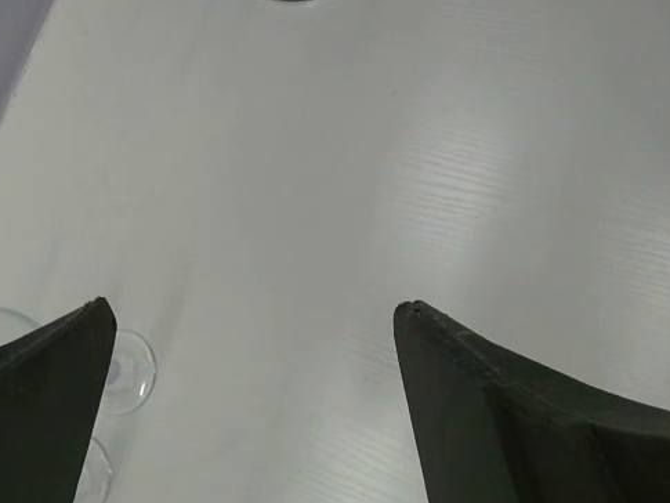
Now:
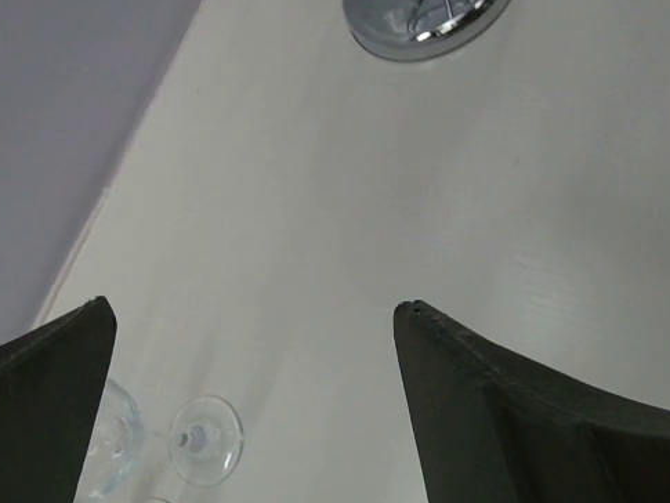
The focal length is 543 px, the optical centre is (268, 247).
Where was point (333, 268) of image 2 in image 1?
[232, 201]
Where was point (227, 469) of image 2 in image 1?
[141, 397]
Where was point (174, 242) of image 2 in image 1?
[72, 186]
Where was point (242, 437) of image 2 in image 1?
[155, 368]
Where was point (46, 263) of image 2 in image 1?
out of view
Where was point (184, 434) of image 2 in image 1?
hidden
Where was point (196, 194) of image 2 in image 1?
[92, 136]
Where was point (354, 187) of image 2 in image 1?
[248, 123]
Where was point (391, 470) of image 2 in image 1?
[294, 378]
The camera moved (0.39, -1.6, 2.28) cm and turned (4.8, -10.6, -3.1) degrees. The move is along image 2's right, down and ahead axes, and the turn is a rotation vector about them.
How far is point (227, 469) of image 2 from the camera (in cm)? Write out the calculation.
Same point in image 1: (141, 397)
Lens distortion: small
With the camera's turn undone = (141, 397) rotated by (-4.8, 10.6, 3.1) degrees = (233, 438)
Shift in y = 438 - 469 = -31 px
Pixels from centre = 438 - 247 = 191 px
Depth = (focal length · move down - pixels from centre · move ahead) / shift = (543 · (-1.6) - 191 · 2.28) / (-31) = (-868.8 - 435.48) / (-31) = -1304.28 / (-31) = 42.1 cm
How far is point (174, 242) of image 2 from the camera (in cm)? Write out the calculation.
Same point in image 1: (72, 186)
Lens distortion: small
With the camera's turn undone = (72, 186) rotated by (-4.8, 10.6, 3.1) degrees = (183, 226)
Shift in y = 226 - 242 = -16 px
Pixels from centre = 226 - 247 = -21 px
Depth = (focal length · move down - pixels from centre · move ahead) / shift = (543 · (-1.6) - (-21) · 2.28) / (-16) = (-868.8 - (-47.88)) / (-16) = -820.92 / (-16) = 51.3 cm
